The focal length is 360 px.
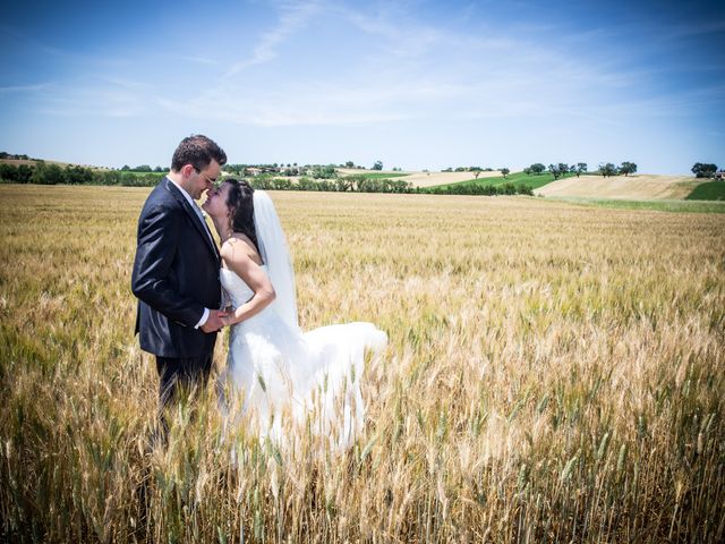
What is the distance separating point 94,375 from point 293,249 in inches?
277

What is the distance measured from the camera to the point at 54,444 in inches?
60.8

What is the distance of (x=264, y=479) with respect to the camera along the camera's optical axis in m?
1.37

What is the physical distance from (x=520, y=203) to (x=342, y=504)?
2182 inches

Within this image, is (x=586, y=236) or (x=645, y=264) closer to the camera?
(x=645, y=264)

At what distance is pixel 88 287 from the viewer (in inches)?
197

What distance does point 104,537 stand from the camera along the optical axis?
1299 millimetres

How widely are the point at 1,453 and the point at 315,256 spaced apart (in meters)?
6.60

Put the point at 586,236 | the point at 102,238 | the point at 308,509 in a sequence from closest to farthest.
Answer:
the point at 308,509 < the point at 102,238 < the point at 586,236

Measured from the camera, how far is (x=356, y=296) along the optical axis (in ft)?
15.4

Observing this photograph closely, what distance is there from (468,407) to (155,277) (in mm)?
1920

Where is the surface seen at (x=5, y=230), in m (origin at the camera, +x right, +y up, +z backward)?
(-11.33, 1.31, -11.48)

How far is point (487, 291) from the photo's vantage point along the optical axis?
17.3 ft

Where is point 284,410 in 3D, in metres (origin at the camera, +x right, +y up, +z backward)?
(-0.37, -0.66, -1.74)

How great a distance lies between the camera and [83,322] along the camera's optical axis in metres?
3.51

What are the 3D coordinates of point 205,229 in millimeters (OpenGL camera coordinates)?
(-1040, 282, -2402)

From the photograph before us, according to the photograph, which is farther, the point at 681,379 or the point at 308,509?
the point at 681,379

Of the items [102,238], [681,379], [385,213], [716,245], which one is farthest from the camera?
[385,213]

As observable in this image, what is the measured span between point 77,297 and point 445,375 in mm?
4598

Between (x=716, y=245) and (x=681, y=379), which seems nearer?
(x=681, y=379)

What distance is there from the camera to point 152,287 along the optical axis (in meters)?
2.05

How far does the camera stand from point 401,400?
2.00 meters

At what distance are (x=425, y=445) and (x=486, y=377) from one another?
91cm
